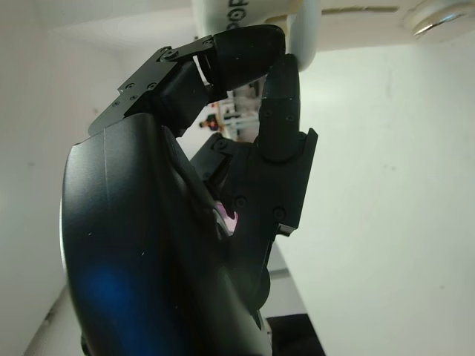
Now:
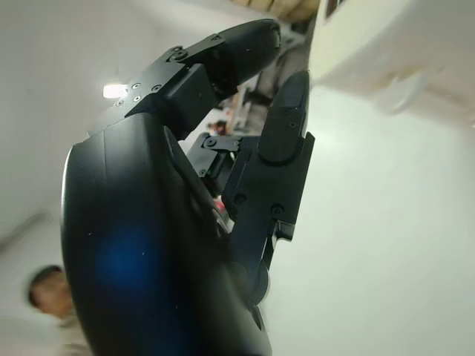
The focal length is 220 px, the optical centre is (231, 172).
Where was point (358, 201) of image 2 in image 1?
[347, 161]
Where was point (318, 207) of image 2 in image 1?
[315, 177]
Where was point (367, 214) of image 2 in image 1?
[361, 173]
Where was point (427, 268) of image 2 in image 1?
[441, 218]
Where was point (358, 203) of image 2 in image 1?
[349, 163]
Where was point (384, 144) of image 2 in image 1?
[350, 89]
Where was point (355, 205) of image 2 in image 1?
[347, 166]
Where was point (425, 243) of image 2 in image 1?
[430, 190]
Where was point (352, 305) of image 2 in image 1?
[380, 275]
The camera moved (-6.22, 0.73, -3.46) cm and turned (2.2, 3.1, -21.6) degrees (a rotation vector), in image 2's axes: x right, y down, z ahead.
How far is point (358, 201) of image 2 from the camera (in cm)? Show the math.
In image 1: (347, 161)
Lens distortion: small
Corrected for the turn = (347, 161) rotated by (-2.2, -3.1, 21.6) degrees = (327, 210)
Shift in x = 327 - 358 = -31 px
Pixels from centre = 327 - 231 = 96 px
Depth = (focal length × move right - pixels from centre × move ahead) / shift = (220 × (-6.22) - 96 × (-3.46)) / (-31) = (-1368.4 - (-332.16)) / (-31) = -1036.24 / (-31) = 33.4 cm
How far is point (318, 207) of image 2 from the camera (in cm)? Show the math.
In image 1: (315, 177)
Lens distortion: small
Corrected for the turn = (315, 177) rotated by (-2.2, -3.1, 21.6) degrees = (293, 213)
Shift in x = 293 - 318 = -25 px
Pixels from centre = 293 - 231 = 62 px
Depth = (focal length × move right - pixels from centre × move ahead) / shift = (220 × (-6.22) - 62 × (-3.46)) / (-25) = (-1368.4 - (-214.52)) / (-25) = -1153.88 / (-25) = 46.2 cm
